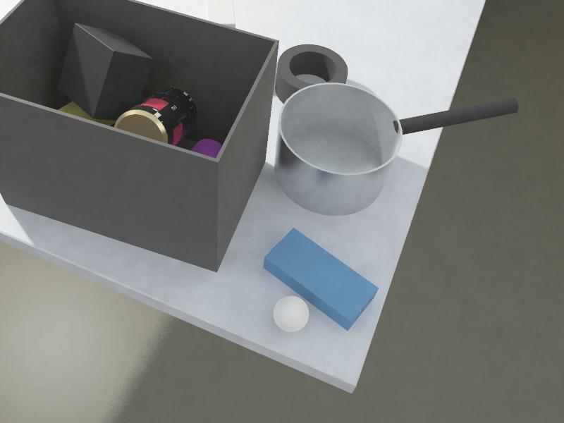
Of the pot near (350, 144) and the ball near (291, 314), the one with the larger depth is the pot.
The distance from the camera to the box near (103, 72) is 671 millimetres.
In camera coordinates, the spot at pixel (206, 51) has a depth of 714 millimetres.
Between the spot at pixel (551, 240) and the can near (161, 116), the one lying at greater depth is the spot at pixel (551, 240).
The spot at pixel (175, 403) is more remote from the camera than the spot at pixel (314, 292) by 702 millimetres.
Going straight from the ball near (291, 314) to the can near (161, 116) covers 273 millimetres.
